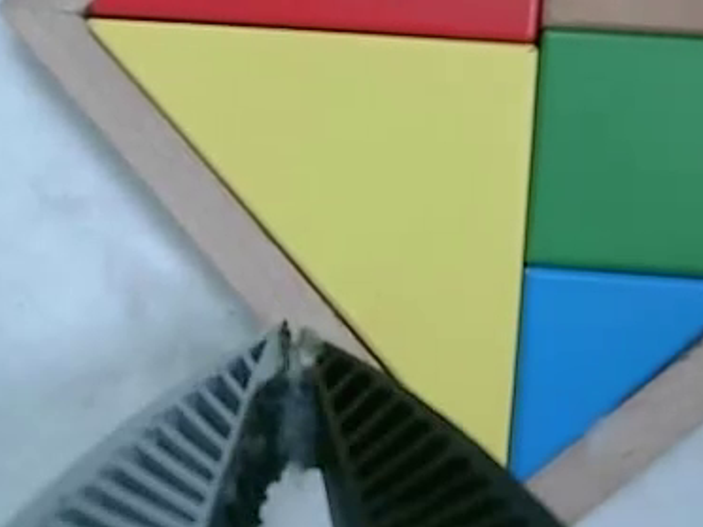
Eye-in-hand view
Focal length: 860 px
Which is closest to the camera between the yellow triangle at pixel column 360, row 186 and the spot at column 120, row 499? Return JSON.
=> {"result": "spot at column 120, row 499"}
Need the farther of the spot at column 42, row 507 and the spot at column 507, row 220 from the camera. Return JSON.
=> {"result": "spot at column 507, row 220"}
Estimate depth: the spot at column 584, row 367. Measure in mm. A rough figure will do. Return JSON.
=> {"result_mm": 123}
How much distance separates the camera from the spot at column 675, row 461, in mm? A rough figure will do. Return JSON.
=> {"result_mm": 134}
